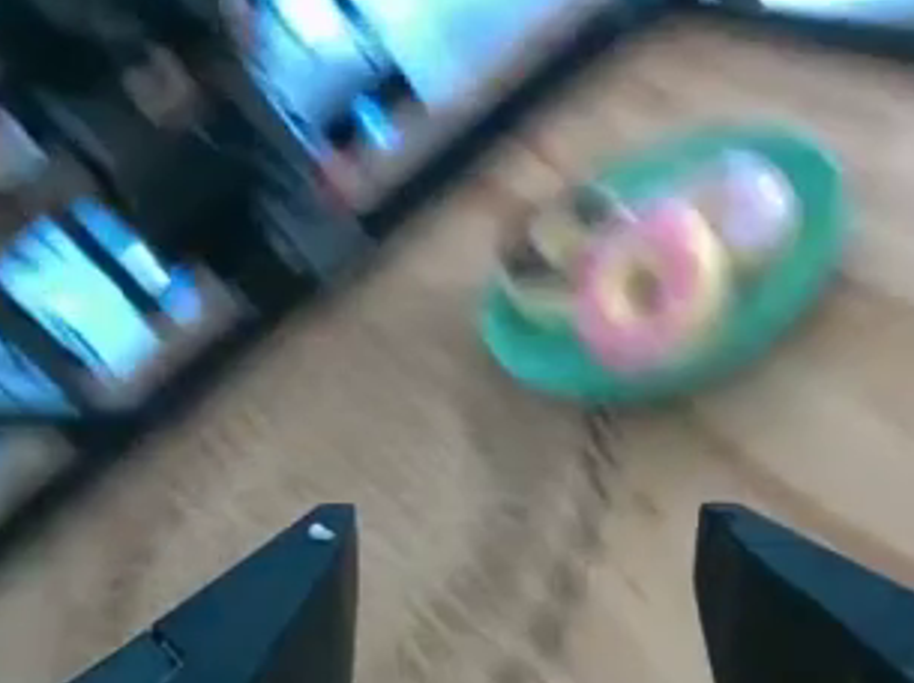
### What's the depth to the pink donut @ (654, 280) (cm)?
47.5 cm

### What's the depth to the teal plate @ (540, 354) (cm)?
51.9 cm

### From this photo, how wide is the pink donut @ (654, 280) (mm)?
81 mm

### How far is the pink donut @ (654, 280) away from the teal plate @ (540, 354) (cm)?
7.6 cm

